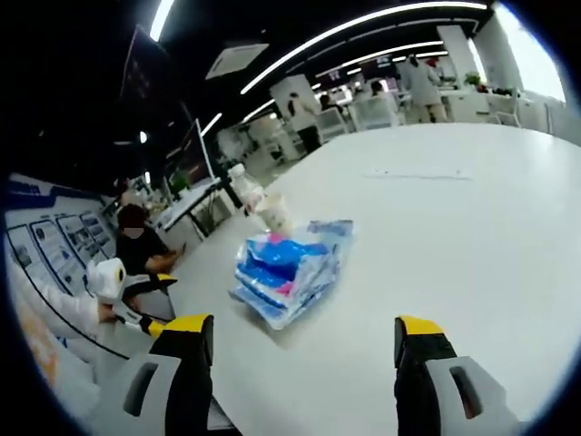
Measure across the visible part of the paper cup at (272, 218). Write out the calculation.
Real size ≈ 5.4 cm
Endpoints: (264, 221), (288, 213)
Size in pixels = sqrt((288 - 264)^2 + (221 - 213)^2) = 25 px
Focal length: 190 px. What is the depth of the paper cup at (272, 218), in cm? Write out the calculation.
Distance from the camera = focal length * real size / size in pixels = 190 * 5.4 / 25 = 41.0 cm
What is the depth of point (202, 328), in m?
0.08
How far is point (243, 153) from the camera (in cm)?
468.2
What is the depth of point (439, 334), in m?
0.06
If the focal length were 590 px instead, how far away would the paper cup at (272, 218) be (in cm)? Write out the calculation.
Distance from the camera = focal length * real size / size in pixels = 590 * 5.4 / 25 = 127.4 cm
